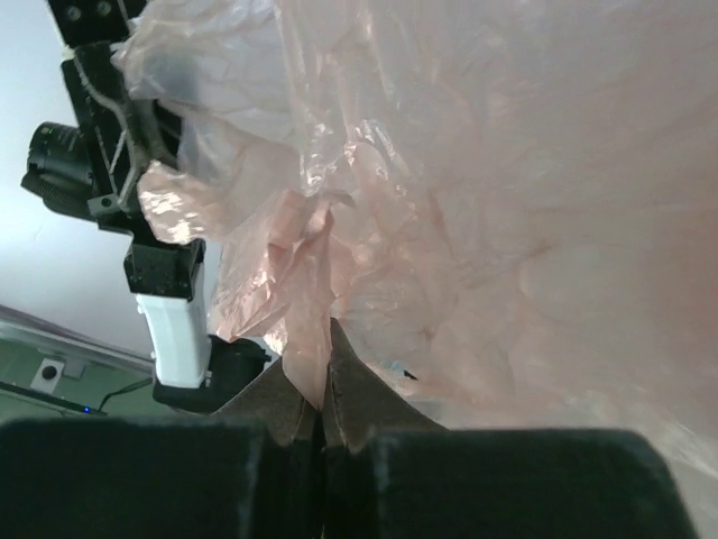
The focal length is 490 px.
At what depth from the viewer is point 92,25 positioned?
0.962 feet

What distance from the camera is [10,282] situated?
72.8 centimetres

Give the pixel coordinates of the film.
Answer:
(542, 190)

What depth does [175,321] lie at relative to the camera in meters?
0.469

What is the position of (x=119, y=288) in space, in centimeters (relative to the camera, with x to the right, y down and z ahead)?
(-39.2, 3.0, 76.2)

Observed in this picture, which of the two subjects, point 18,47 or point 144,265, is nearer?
point 144,265

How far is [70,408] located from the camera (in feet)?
2.381

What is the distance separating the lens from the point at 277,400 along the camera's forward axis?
0.081 metres

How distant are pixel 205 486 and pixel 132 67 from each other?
309mm

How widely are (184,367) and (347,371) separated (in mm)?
485

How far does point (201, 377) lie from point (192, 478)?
0.575m

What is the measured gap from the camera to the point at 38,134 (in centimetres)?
33.8

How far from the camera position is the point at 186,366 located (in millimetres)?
533

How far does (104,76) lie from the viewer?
265mm

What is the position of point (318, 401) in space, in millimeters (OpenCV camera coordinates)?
(-7, 23, 83)

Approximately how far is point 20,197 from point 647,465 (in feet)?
2.668

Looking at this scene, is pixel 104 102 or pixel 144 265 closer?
pixel 104 102

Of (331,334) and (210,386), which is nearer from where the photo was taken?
(331,334)
